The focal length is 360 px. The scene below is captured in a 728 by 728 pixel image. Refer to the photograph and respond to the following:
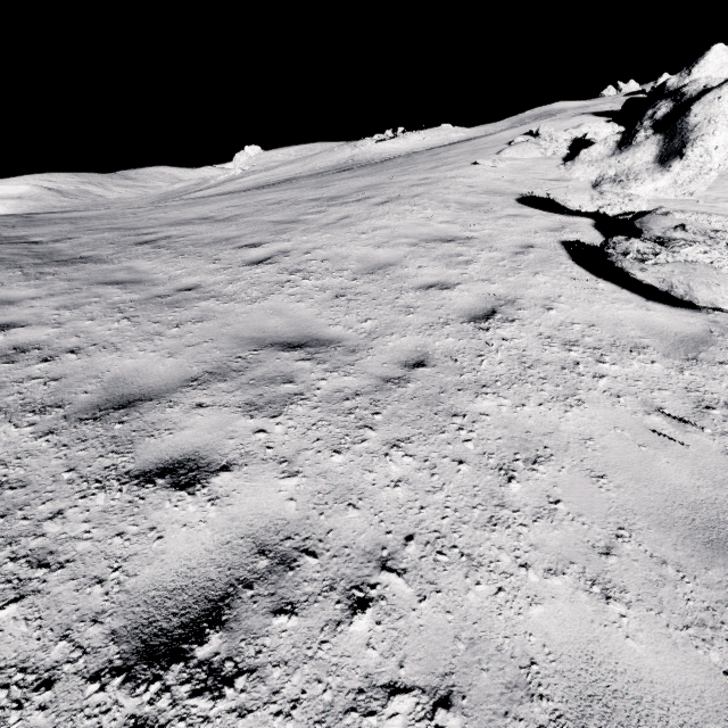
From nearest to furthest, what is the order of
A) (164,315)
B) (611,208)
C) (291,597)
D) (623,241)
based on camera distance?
1. (291,597)
2. (164,315)
3. (623,241)
4. (611,208)

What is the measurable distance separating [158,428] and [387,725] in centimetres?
248

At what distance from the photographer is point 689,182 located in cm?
917

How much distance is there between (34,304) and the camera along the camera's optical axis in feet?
17.6

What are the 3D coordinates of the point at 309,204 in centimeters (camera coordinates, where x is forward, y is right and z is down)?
(1052, -156, -462)

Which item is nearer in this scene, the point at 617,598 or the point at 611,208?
the point at 617,598

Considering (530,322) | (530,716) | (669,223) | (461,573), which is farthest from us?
(669,223)

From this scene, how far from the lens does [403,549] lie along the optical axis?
2100mm

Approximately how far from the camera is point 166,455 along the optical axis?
2688 millimetres

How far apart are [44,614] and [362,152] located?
47558 mm

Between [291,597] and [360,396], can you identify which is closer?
[291,597]

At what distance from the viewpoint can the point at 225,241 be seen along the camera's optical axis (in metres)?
7.93

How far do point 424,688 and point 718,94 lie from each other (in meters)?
13.1

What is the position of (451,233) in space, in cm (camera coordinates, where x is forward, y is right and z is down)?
(707, 169, -253)

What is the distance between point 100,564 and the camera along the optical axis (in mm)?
2018

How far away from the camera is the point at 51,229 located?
11.8 m

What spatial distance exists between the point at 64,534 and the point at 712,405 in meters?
5.11

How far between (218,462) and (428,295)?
3560mm

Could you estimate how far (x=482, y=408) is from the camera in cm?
313

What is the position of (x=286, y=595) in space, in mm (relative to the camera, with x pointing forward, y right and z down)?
(1888, -404, 1200)

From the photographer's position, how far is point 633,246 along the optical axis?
5199 millimetres

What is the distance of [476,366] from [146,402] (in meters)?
3.11

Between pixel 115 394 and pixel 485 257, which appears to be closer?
pixel 115 394
